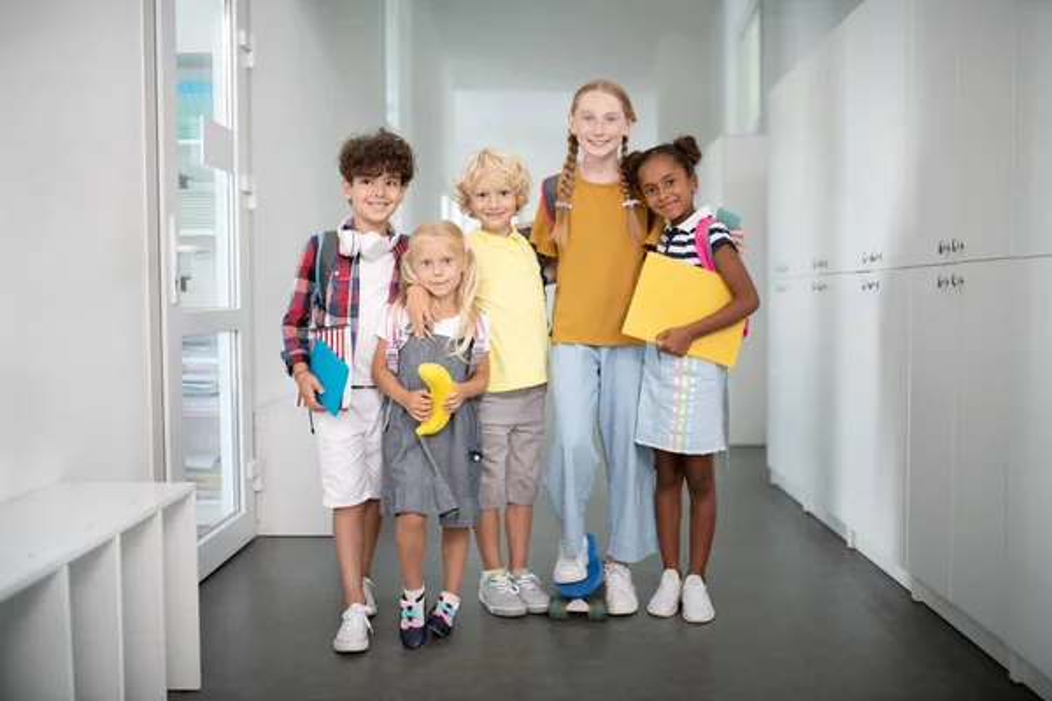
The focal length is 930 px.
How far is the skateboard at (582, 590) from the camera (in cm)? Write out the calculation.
Opposite edges: (590, 533), (590, 620)
Real span ≈ 22.7 cm
Span in the image = 620 − 533 = 87 px
Distance from the camera = focal length × real span / span in the image = 930 × 22.7 / 87 = 242.7 cm
